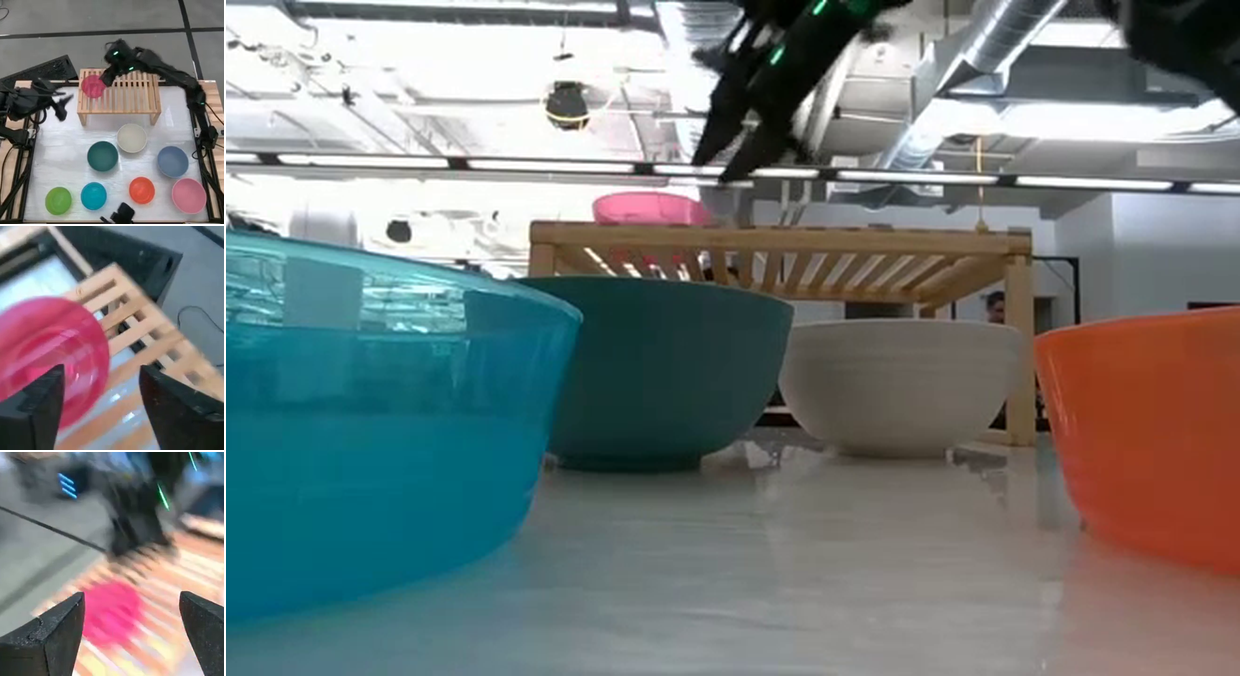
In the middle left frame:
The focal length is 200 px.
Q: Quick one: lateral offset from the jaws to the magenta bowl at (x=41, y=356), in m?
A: Left: 0.056 meters.
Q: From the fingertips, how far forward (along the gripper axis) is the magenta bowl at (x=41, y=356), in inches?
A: 3.7 inches.
